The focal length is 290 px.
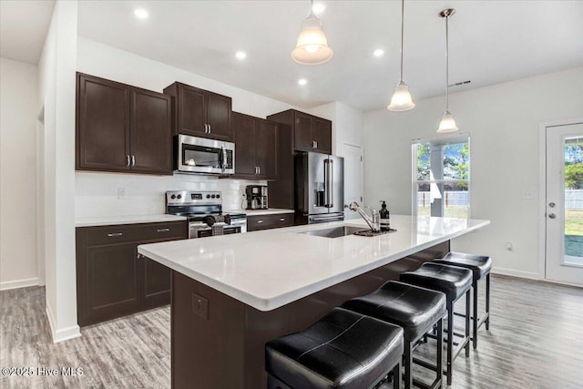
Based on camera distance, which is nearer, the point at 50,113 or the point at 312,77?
the point at 50,113

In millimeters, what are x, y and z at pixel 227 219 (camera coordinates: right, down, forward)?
(-770, 295, 3430)

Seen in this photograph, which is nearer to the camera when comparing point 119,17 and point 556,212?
point 119,17

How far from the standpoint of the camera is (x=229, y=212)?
3729 millimetres

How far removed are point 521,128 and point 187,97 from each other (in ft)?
14.9

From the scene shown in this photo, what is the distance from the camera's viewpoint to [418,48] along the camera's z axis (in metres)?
3.18

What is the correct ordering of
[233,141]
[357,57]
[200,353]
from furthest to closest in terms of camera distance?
[233,141], [357,57], [200,353]

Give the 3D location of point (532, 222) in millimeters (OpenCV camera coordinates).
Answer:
(3336, 391, 3963)

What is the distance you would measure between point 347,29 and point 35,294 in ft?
14.9

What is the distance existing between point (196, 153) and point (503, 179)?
4.31 m

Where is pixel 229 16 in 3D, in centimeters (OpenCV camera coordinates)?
(-57, -163, 263)

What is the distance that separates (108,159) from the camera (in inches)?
112

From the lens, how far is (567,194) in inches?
147

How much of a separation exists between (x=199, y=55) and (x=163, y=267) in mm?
2434

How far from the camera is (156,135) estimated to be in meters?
3.18

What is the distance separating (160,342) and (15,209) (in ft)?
9.50

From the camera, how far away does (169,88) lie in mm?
3438

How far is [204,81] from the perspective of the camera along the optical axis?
3992mm

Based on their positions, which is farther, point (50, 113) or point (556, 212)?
point (556, 212)

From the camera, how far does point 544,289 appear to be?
11.6ft

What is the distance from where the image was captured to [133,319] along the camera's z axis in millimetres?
2703

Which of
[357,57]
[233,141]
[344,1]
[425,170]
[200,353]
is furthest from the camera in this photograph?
[425,170]

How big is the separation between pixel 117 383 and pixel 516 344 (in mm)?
2915
